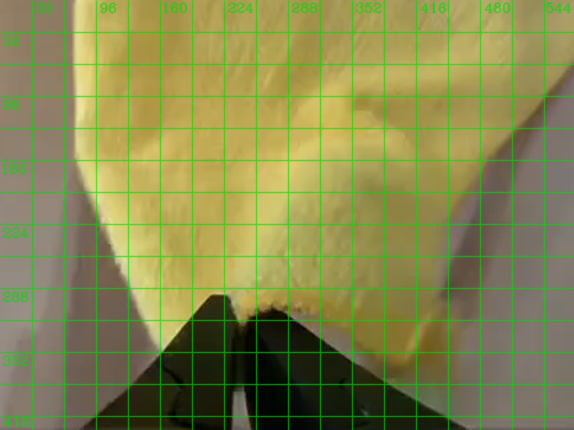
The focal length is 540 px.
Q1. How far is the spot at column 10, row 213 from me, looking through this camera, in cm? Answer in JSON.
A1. {"result_cm": 25.1}

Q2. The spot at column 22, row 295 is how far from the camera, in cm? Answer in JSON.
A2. {"result_cm": 26.1}

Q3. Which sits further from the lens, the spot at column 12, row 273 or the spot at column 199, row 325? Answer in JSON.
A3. {"result": "spot at column 12, row 273"}

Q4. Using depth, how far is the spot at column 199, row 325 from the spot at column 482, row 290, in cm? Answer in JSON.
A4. {"result_cm": 18.9}

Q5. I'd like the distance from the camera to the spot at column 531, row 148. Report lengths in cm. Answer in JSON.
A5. {"result_cm": 23.5}

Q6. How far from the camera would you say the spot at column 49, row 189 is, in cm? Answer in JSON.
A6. {"result_cm": 24.7}

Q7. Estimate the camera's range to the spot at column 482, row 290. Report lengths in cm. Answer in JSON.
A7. {"result_cm": 24.9}

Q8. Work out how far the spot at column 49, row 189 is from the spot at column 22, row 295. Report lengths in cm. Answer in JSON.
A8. {"result_cm": 6.0}

